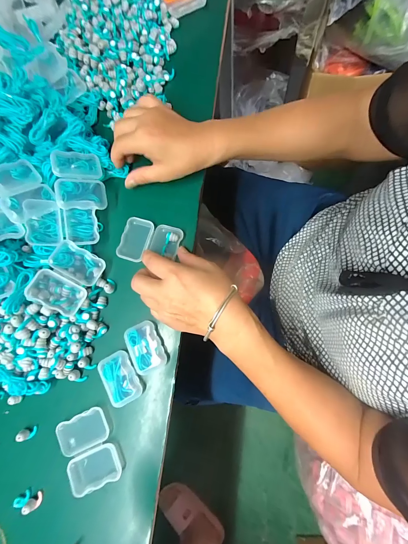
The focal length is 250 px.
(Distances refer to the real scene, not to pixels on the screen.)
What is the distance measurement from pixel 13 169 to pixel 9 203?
43 millimetres

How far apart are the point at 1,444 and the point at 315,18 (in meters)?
0.94

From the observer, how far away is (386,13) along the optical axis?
578 millimetres

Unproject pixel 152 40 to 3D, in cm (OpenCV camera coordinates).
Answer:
(-7.7, -34.3, 37.4)

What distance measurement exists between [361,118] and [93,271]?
1.204ft

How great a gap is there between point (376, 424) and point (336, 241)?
20.0 centimetres

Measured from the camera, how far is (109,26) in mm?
383

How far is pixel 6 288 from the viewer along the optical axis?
274 mm

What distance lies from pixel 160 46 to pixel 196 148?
0.22 metres

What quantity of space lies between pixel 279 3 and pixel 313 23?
0.09 meters

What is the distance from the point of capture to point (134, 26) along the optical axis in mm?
374

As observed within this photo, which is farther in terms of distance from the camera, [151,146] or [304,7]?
[304,7]

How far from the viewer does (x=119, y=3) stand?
38.5cm

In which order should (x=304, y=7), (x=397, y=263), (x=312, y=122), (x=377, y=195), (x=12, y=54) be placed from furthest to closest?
(x=304, y=7), (x=12, y=54), (x=312, y=122), (x=377, y=195), (x=397, y=263)

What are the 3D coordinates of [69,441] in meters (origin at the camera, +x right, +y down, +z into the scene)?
(-0.146, 0.184, 0.274)

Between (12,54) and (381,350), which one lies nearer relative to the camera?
(381,350)

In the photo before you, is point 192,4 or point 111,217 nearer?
point 111,217

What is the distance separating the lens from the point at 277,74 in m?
0.85

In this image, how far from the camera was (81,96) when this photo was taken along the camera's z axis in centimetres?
36.2

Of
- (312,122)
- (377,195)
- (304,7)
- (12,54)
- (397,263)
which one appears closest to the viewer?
(397,263)

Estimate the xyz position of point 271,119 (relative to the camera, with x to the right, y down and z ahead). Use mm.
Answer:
(78, -175, 289)

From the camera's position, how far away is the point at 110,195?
345 mm

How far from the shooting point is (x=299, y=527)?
85.1cm
